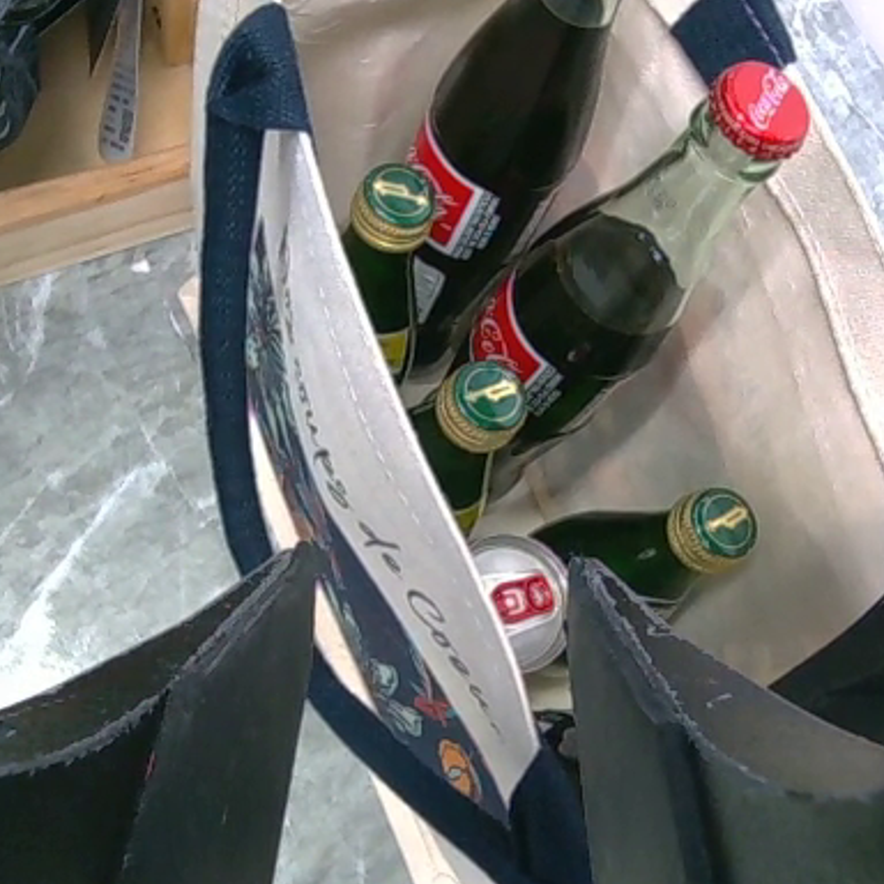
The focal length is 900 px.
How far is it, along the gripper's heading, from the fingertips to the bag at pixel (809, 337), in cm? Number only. 15.0
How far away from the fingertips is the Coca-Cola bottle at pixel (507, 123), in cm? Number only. 21.9
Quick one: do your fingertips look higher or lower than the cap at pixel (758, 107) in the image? Lower
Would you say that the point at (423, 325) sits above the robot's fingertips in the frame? Yep
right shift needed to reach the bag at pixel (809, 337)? Yep
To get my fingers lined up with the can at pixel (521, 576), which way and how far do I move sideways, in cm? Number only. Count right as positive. +2.1
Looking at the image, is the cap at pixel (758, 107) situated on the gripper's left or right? right
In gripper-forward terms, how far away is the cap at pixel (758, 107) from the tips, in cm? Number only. 13.8
